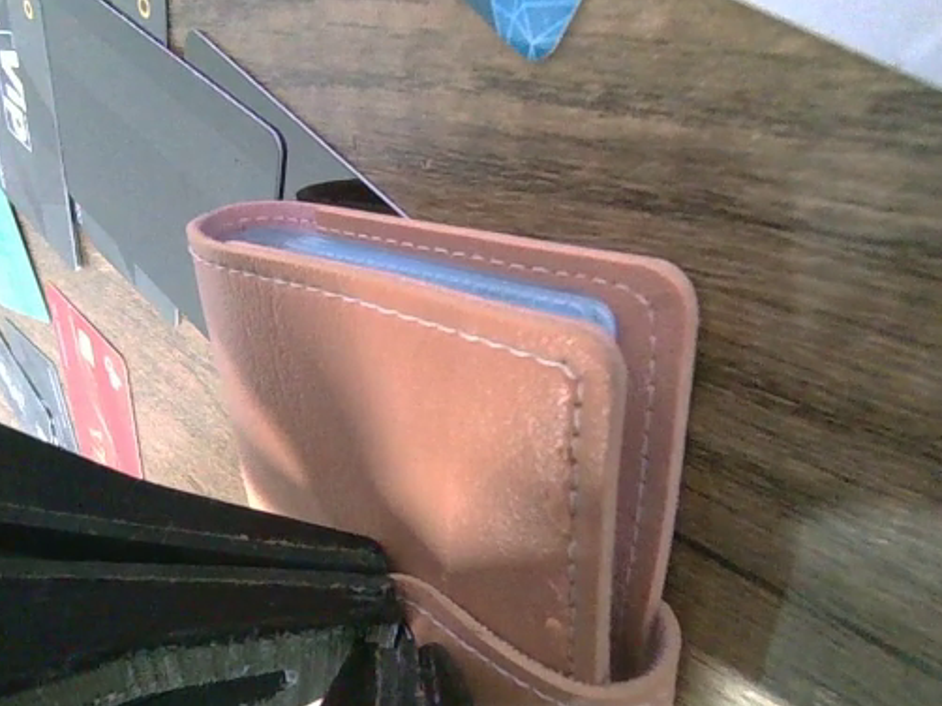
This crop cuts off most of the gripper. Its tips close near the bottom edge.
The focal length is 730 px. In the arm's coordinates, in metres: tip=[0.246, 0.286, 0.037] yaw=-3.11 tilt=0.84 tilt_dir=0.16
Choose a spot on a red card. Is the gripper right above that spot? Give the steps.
Red card: at (96, 372)
Where the gripper would land: (527, 591)
Error right in the image ≈ -0.167 m
Error up in the image ≈ -0.025 m (as if seen from straight overhead; perspective puts the point's pixel above the landing spot)
Image right, in the arm's axes = (cos(yaw), sin(yaw)) = (cos(-3.11), sin(-3.11)) = (-1.000, -0.032)
Image up, in the arm's axes = (-sin(yaw), cos(yaw)) = (0.032, -1.000)
Move = error right * image right + error up * image up = -0.167 * (-1.000, -0.032) + (-0.025) * (0.032, -1.000) = (0.166, 0.030) m
New position = tip + move = (0.246, 0.286) + (0.166, 0.030) = (0.412, 0.316) m
Distance to move = sqrt(0.166^2 + 0.030^2) = 0.169 m
Lined up (within 0.02 m)? 0.169 >= 0.02, so no
